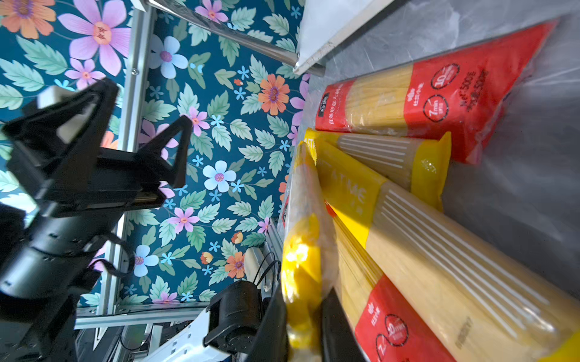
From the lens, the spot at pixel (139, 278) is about 22 inches away.
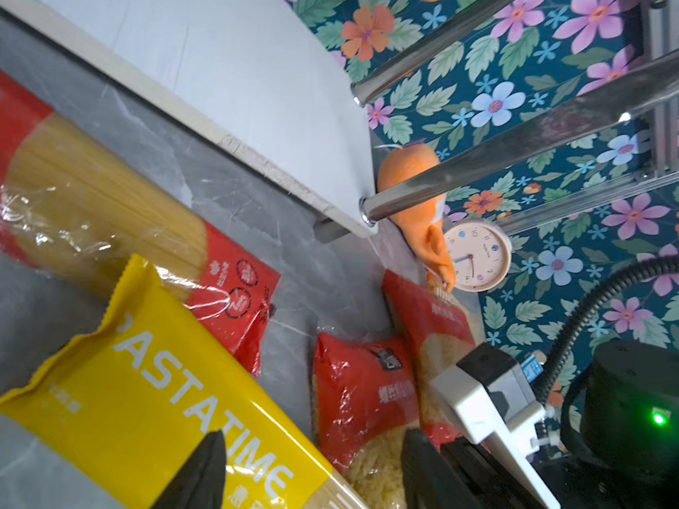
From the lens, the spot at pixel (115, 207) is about 7 inches away.
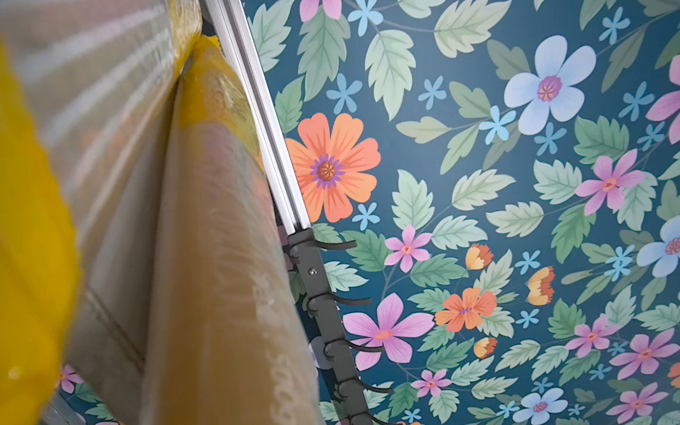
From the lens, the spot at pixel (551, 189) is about 20 inches away.
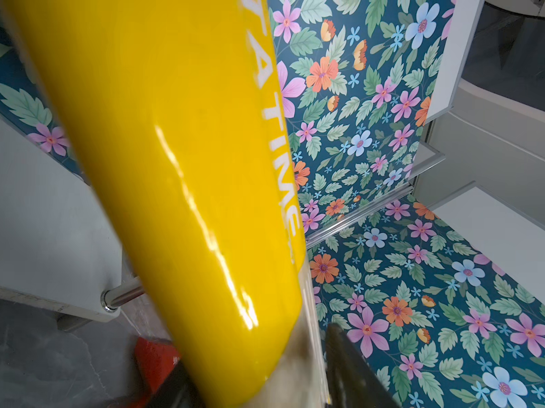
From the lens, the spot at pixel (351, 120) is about 26 inches away.
